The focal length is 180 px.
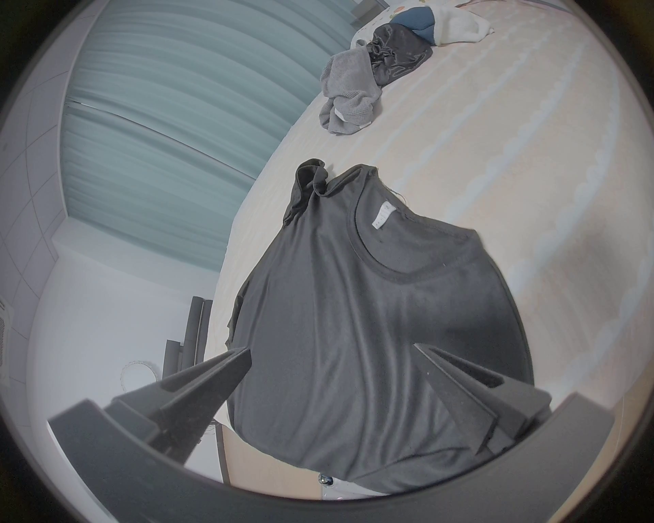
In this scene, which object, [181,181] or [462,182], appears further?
[181,181]

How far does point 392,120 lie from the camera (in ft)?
0.744

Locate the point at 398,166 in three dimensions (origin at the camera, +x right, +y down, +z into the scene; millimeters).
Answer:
(90, -119, 194)

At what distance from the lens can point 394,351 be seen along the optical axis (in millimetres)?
131

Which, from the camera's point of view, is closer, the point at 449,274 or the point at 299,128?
the point at 449,274

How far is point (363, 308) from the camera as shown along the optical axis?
167mm

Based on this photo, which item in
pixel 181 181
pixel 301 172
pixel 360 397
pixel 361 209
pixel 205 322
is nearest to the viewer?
pixel 360 397

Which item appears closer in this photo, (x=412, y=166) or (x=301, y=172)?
(x=412, y=166)

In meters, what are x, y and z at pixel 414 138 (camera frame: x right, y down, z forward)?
(0.114, -0.160, 0.185)

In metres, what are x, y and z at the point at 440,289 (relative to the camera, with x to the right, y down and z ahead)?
(0.088, 0.021, 0.120)

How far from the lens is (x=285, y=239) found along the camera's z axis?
0.352 meters

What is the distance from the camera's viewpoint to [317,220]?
280 mm

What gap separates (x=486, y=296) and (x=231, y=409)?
566mm

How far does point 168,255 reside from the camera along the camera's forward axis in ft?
6.304

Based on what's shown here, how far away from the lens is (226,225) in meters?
1.804

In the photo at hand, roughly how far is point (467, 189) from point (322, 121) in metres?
0.430

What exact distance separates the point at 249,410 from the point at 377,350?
0.328m

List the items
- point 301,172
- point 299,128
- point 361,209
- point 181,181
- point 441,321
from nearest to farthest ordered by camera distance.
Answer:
point 441,321 → point 361,209 → point 301,172 → point 299,128 → point 181,181

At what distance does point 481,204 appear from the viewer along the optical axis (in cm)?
11.2

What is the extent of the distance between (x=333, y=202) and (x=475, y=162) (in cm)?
19.3

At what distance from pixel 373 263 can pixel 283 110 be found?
1.509 metres

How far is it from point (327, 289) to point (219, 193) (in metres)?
1.791

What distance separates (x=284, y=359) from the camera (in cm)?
24.0
